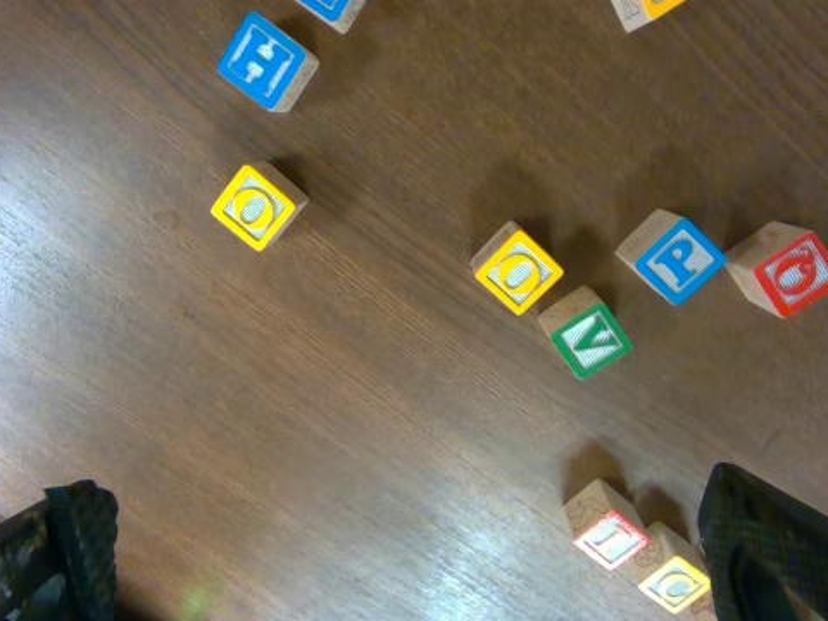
<question>Annotating this image, I draw a line starting at the yellow-faced cube near (261, 200) and ending at the gripper. Does it head right or left?</question>
<answer>right</answer>
<question>After mirroring the image left-to-right, which would appear higher, the blue cube near (269, 66) or the wooden block near (518, 269)?</question>
<answer>the blue cube</answer>
<question>Which side of the frame, left or right, is free of the blue cube near (269, 66)?</question>
<answer>right</answer>
<question>Which side of the wooden block near (518, 269) needs a block so the yellow-faced cube near (261, 200) can't slide sideways into it, left or right, from the camera's view?</question>
<answer>left</answer>
<question>If things can only be pushed leftward in the camera's view, which of the blue cube near (269, 66) or the wooden block near (518, 269) should be pushed to widen the gap between them?</question>
<answer>the blue cube</answer>
